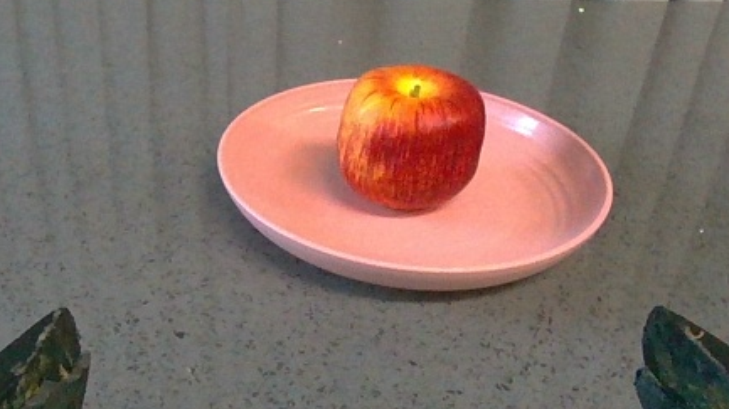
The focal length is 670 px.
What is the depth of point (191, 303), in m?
0.282
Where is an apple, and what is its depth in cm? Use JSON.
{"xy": [411, 125], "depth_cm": 29.9}
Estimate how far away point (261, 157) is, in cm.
36.5
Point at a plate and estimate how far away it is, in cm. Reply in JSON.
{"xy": [534, 201], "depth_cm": 34.4}
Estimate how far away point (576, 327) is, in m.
0.274
